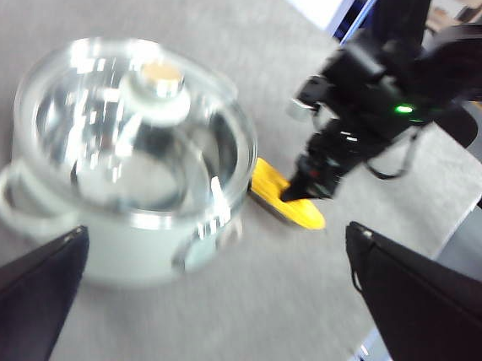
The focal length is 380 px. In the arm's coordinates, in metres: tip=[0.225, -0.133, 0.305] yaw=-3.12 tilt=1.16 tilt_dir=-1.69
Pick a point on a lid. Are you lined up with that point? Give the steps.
Lid: pixel (100, 149)
Where the gripper would land if lowered straight down: below the picture
Offset right in the picture ≈ -0.073 m
Offset up in the picture ≈ 0.278 m
Picture right, in the arm's axes = (cos(yaw), sin(yaw)) = (cos(-3.12), sin(-3.12)) = (-1.000, -0.022)
Picture up, in the arm's axes = (-sin(yaw), cos(yaw)) = (0.022, -1.000)
Move = offset right × picture right + offset up × picture up = -0.073 × (-1.000, -0.022) + 0.278 × (0.022, -1.000) = (0.079, -0.276) m
New position = tip + move = (0.225, -0.133) + (0.079, -0.276) = (0.304, -0.409) m
Distance to move = √(0.079² + (-0.276)²) = 0.287 m
Lined up (within 0.02 m)? 0.287 ≥ 0.02, so no
